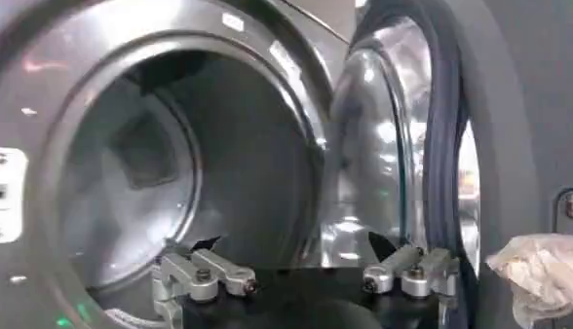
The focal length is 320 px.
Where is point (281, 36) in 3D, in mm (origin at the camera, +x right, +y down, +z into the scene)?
(-9, -214, 539)

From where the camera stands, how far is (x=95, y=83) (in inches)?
13.85

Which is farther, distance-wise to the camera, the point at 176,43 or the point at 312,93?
the point at 312,93

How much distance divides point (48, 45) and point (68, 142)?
0.316 feet

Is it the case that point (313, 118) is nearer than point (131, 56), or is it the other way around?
point (131, 56)

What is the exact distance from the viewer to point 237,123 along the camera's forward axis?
553mm

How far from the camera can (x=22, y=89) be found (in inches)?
11.90

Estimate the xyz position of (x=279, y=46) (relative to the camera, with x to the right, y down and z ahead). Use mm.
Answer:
(-12, -199, 542)

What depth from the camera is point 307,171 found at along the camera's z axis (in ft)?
1.951

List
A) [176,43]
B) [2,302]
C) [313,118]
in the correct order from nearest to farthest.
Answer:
[2,302]
[176,43]
[313,118]

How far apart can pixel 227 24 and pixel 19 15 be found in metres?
0.249

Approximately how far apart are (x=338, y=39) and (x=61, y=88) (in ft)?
1.511

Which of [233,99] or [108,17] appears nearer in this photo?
[108,17]

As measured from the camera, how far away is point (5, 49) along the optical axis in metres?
0.289

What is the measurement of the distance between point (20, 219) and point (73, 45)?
18.0cm

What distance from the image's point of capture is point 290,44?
549mm

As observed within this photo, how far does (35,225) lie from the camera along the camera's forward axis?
1.017ft

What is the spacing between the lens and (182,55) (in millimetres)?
446

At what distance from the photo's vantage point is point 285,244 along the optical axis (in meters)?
0.598

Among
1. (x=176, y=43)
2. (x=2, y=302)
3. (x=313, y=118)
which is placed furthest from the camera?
(x=313, y=118)

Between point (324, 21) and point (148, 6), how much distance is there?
31.9cm

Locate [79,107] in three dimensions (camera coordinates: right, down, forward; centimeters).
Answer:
(-22.0, -6.1, 34.0)

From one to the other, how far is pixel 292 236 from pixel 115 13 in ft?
1.435
